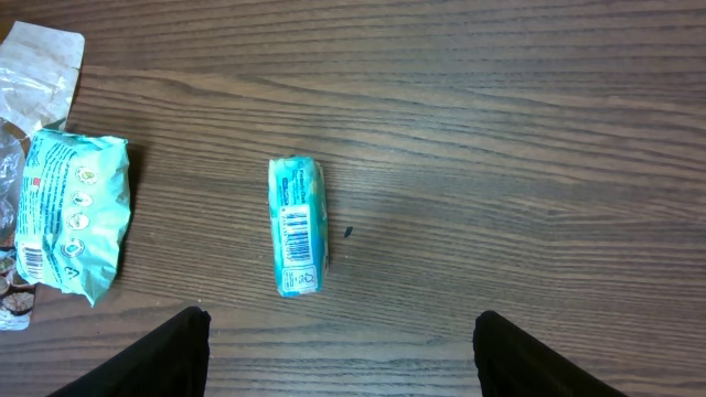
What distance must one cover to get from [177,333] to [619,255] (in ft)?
0.811

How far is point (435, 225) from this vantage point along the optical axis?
23.3cm

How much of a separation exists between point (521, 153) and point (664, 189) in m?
0.086

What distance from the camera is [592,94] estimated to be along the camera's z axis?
21.9cm

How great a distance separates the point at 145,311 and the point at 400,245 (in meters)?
0.193

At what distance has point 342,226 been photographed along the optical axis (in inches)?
9.48

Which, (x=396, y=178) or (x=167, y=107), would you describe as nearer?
(x=396, y=178)

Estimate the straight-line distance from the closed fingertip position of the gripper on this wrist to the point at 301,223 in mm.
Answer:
102

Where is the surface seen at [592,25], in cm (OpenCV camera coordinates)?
(15.0, -10.6, 21.9)

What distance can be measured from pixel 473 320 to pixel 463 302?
13 mm

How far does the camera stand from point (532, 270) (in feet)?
0.738

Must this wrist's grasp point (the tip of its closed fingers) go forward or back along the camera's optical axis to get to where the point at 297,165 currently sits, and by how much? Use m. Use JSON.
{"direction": "forward", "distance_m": 0.098}

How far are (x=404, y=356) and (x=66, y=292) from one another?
0.249 meters

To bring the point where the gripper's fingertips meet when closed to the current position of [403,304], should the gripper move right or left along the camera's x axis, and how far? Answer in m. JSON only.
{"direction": "right", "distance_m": 0.035}

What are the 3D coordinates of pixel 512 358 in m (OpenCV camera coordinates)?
(0.034, 0.034, 0.075)

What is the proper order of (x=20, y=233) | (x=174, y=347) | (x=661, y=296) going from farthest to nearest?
1. (x=20, y=233)
2. (x=661, y=296)
3. (x=174, y=347)

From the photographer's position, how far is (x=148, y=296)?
260 mm

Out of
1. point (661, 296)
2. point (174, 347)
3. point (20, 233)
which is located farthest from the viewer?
point (20, 233)

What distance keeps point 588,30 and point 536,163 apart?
3.45 inches

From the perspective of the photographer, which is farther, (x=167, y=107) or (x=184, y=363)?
(x=167, y=107)

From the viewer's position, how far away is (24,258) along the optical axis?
246mm

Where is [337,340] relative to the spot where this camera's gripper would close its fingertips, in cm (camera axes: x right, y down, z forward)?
(-0.9, 6.2, 14.7)

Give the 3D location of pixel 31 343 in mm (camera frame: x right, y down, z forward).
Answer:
(-246, 113, 274)

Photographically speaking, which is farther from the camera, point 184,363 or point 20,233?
point 20,233

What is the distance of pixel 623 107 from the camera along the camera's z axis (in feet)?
0.711

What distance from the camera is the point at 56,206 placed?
0.233 meters

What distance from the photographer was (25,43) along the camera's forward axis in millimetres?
250
